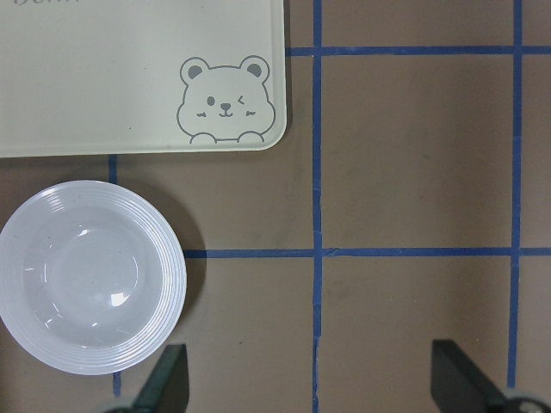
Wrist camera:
Determine the axial distance between the fingertips and the empty white round plate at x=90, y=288.
Answer: approx. 12.5 inches
Estimate the straight-line distance from the gripper tips to the cream tray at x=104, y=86.
Answer: approx. 16.9 inches
Should you shift left or right to be lined up with the empty white round plate?
Answer: left
